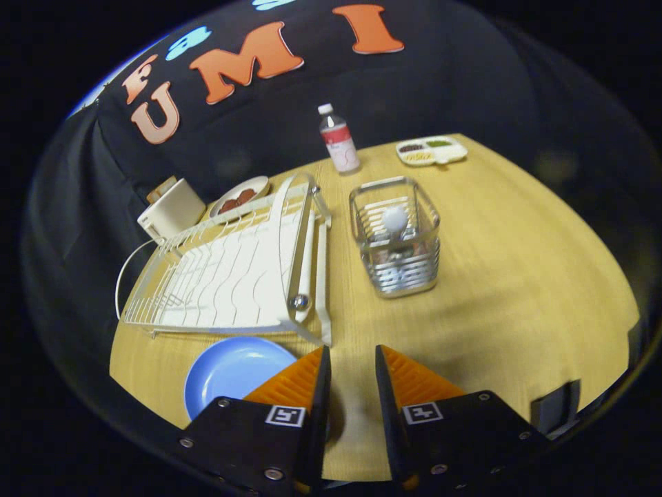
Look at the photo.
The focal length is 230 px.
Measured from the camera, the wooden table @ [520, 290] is 16.9 centimeters away.
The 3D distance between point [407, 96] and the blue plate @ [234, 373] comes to 78.3 centimeters.
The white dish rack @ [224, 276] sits 34.6 centimeters from the camera.
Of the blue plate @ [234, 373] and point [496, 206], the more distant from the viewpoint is point [496, 206].
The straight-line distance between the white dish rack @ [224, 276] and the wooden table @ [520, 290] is 41.4 centimeters.
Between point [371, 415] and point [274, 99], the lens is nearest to point [371, 415].
